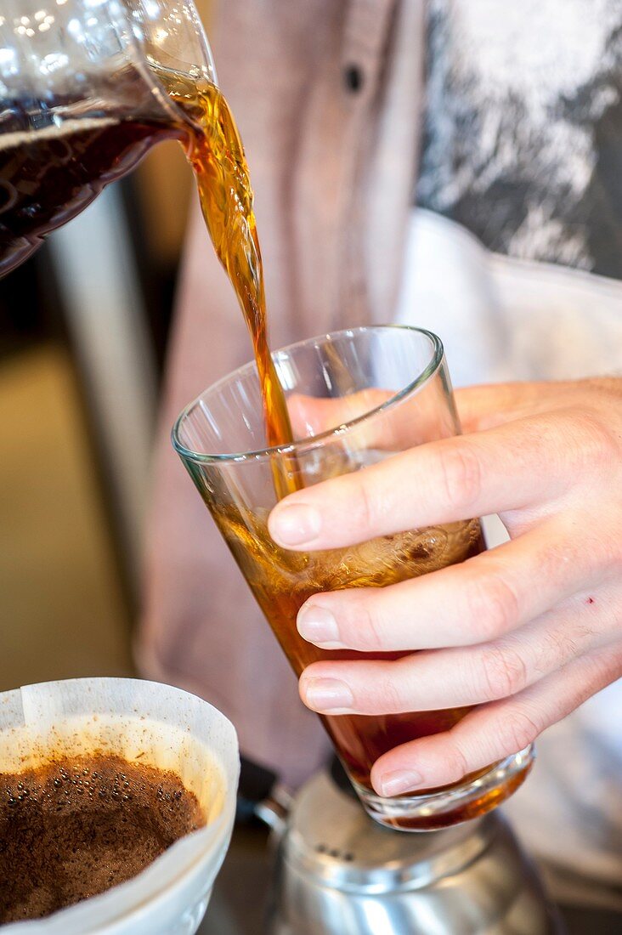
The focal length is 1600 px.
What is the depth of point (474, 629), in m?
0.46
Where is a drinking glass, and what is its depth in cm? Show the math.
Position in the image: (330, 441)
Edges: (293, 348), (424, 826)
Size in pixels = √((424 - 293)² + (826 - 348)²) = 496 px
Physical size ≈ 15.5 cm
Depth = focal length × physical size / size in pixels = 1600 × 15.5 / 496 = 50.0 cm
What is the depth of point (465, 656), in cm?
47.4
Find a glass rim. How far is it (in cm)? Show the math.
Position in the image: (321, 435)
Edges: (177, 451), (443, 348)
Size in pixels = √((443 - 177)² + (451 - 348)²) = 285 px
Physical size ≈ 8.4 cm
Depth = focal length × physical size / size in pixels = 1600 × 8.4 / 285 = 47.2 cm
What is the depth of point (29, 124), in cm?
44.2
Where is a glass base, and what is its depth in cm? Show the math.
Position in the image: (450, 798)
Edges: (371, 817), (527, 774)
Size in pixels = √((527 - 371)² + (817 - 774)²) = 162 px
Physical size ≈ 5.2 cm
Depth = focal length × physical size / size in pixels = 1600 × 5.2 / 162 = 51.4 cm
